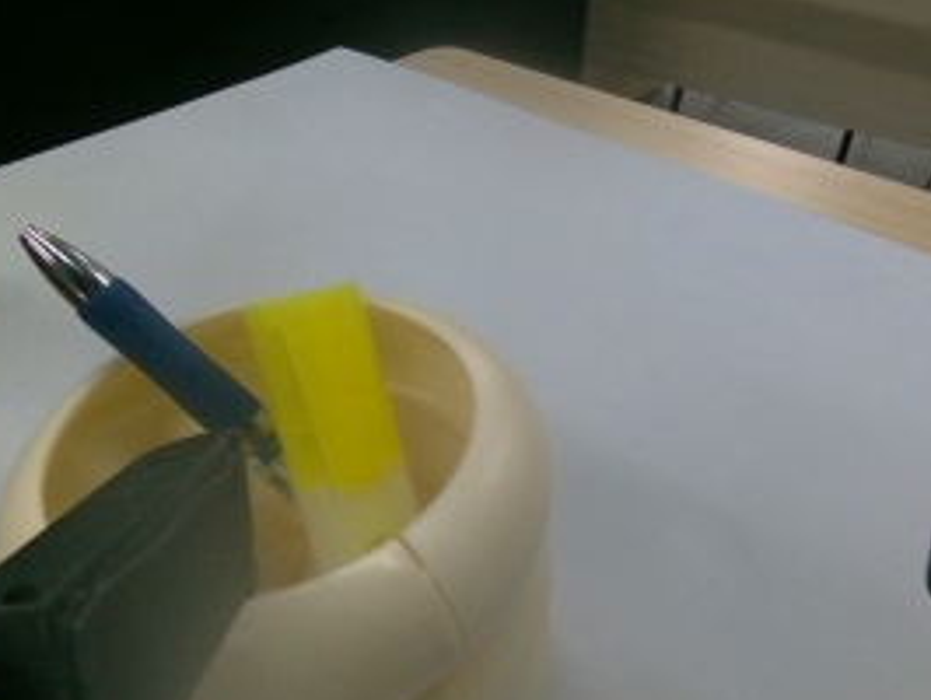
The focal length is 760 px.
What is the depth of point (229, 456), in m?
0.087
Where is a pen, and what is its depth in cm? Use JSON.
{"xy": [113, 313], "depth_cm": 14.1}
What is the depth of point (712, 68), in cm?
148.7
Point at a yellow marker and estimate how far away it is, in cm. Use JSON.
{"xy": [309, 334], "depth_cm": 15.1}
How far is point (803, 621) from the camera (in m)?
0.215
